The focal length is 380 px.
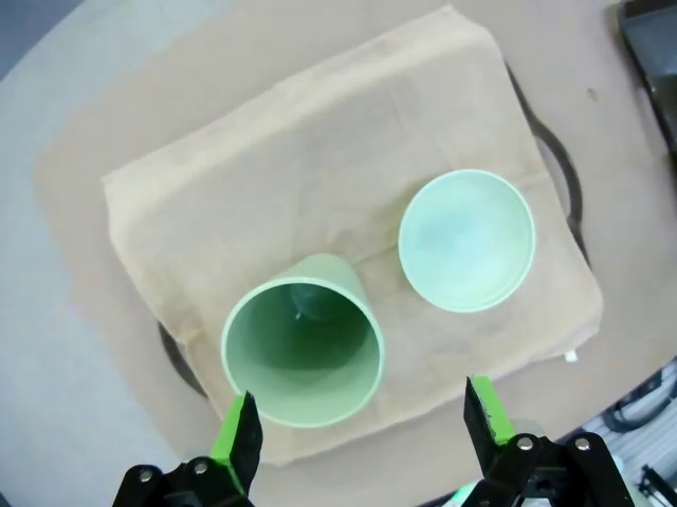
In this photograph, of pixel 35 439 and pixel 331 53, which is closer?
pixel 331 53

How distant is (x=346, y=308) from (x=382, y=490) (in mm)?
238

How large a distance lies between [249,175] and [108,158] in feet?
0.54

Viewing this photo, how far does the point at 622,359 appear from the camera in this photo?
36.1cm

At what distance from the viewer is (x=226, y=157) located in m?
0.33

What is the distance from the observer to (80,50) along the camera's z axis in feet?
1.07

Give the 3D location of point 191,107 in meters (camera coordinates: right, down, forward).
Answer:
(-0.142, -0.148, 0.335)

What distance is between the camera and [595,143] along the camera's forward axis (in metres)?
0.32

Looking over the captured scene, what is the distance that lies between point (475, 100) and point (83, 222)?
0.42 m

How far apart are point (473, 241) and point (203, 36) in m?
0.33

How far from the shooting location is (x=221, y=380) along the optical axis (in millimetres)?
362

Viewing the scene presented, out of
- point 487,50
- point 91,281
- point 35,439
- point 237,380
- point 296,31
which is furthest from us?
point 35,439

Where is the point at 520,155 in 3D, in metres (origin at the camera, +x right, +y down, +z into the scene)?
(0.168, -0.096, 0.318)

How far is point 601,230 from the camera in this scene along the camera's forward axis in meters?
0.34

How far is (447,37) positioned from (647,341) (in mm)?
420

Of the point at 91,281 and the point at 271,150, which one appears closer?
the point at 271,150

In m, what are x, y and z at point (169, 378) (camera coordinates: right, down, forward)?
(-0.186, 0.131, 0.381)

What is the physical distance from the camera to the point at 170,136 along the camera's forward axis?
34.0 cm

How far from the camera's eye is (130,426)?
0.40 meters

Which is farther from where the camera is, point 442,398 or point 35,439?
point 35,439

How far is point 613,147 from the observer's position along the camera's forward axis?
12.74 inches

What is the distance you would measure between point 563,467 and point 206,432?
40.2cm

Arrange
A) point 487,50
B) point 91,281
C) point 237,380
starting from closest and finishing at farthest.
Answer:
point 237,380, point 487,50, point 91,281
